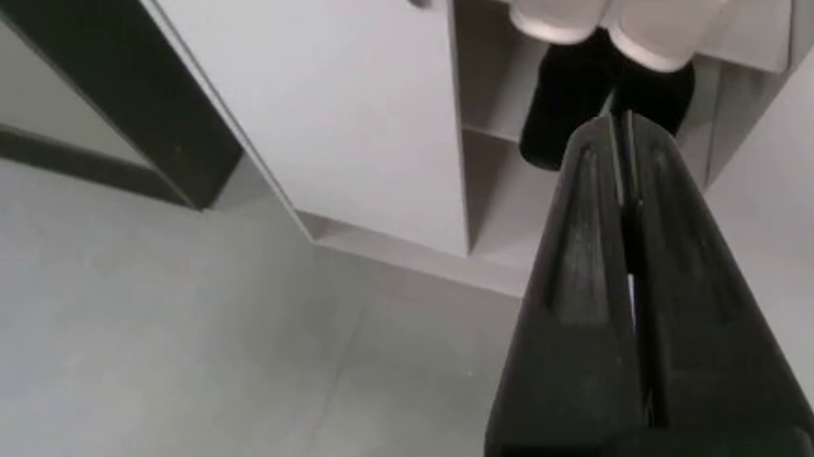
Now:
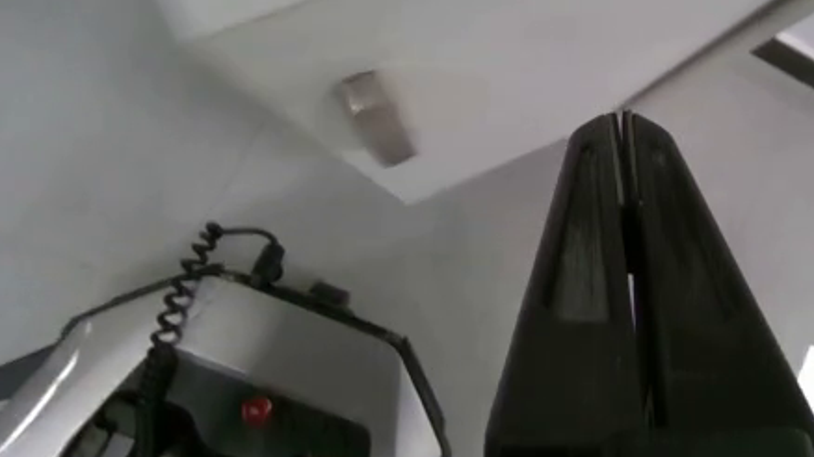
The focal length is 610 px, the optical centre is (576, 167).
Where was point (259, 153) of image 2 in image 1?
[343, 398]
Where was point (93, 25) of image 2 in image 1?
[189, 310]
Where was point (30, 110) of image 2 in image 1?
[133, 402]
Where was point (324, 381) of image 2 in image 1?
out of view
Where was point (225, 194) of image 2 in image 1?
[315, 446]
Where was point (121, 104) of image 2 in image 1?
[215, 378]
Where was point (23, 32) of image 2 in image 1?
[129, 330]
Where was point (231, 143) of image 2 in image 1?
[316, 394]
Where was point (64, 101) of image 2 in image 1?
[163, 386]
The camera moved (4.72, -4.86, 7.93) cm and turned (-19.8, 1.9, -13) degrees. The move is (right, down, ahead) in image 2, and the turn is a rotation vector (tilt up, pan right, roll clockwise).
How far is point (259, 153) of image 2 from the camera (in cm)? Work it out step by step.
Match in image 1: (343, 398)
Lens distortion: small
Without the rotation = (343, 398) rotated by (19.8, -1.9, 13) degrees = (311, 123)
Parallax in x = 311 - 259 = 52 px
Pixels from centre = 311 - 576 = -265 px
Depth = (focal length · move right - pixels from centre · move ahead) / parallax = (610 · 4.72 - (-265) · 7.93) / 52 = (2879.2 - (-2101.45)) / 52 = 4980.65 / 52 = 95.8 cm
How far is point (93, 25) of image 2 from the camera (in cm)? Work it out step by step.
Match in image 1: (189, 310)
Lens distortion: small
Without the rotation = (189, 310) rotated by (19.8, -1.9, 13) degrees = (160, 3)
Parallax in x = 160 - 93 = 67 px
Pixels from centre = 160 - 576 = -416 px
Depth = (focal length · move right - pixels from centre · move ahead) / parallax = (610 · 4.72 - (-416) · 7.93) / 67 = (2879.2 - (-3298.88)) / 67 = 6178.08 / 67 = 92.2 cm
